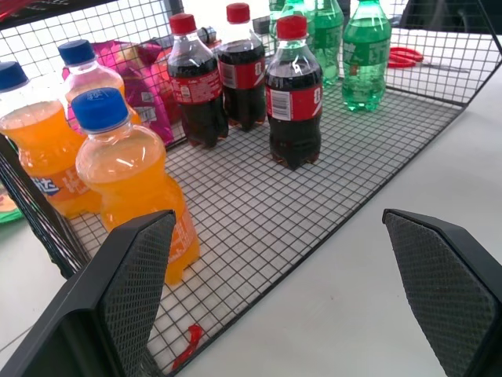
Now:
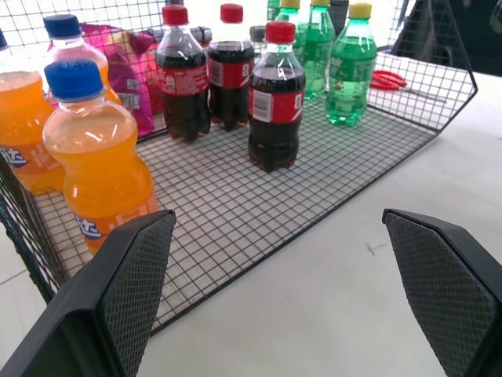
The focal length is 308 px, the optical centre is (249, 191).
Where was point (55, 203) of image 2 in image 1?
[90, 225]
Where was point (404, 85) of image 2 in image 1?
[422, 59]
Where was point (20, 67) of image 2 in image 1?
[42, 98]
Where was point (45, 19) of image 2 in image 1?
[59, 47]
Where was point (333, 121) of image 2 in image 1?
[352, 108]
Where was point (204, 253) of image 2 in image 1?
[241, 260]
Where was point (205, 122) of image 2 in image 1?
[223, 127]
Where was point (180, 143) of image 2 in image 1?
[200, 150]
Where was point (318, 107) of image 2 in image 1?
[334, 96]
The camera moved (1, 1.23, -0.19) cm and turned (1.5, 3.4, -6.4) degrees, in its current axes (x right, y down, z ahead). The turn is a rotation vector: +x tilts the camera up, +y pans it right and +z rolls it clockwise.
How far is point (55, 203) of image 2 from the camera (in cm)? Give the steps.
Same point in image 1: (90, 225)
Lens distortion: small
Without the rotation = (90, 225) rotated by (-1.5, -3.4, 6.4) degrees = (62, 215)
Shift in y = 215 − 203 = 12 px
Pixels from centre = 215 − 191 = 24 px
Depth = (focal length × move down − pixels from centre × move ahead) / shift = (308 × 1.23 − 24 × (-0.19)) / 12 = (378.84 − (-4.56)) / 12 = 383.4 / 12 = 31.9 cm
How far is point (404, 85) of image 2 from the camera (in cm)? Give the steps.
Same point in image 1: (422, 59)
Lens distortion: small
Without the rotation = (422, 59) rotated by (-1.5, -3.4, 6.4) degrees = (410, 91)
Shift in x = 410 − 404 = 6 px, too small to triangulate
Estimated depth ≈ 58.9 cm
